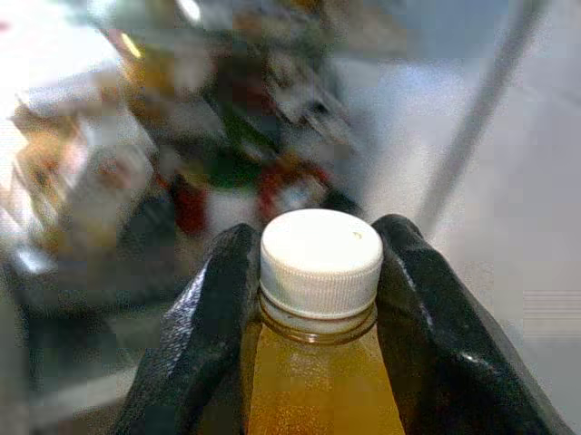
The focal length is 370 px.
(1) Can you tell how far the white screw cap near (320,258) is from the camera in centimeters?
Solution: 7.4 cm
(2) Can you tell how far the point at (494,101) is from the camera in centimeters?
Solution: 38.6 cm
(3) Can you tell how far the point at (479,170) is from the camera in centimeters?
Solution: 40.8 cm
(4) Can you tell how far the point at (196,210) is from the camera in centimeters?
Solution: 48.8 cm
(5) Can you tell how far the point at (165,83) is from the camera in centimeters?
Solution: 46.2 cm
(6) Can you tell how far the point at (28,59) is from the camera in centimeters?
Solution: 33.9 cm
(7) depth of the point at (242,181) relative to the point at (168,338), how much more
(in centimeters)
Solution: 45.1 cm
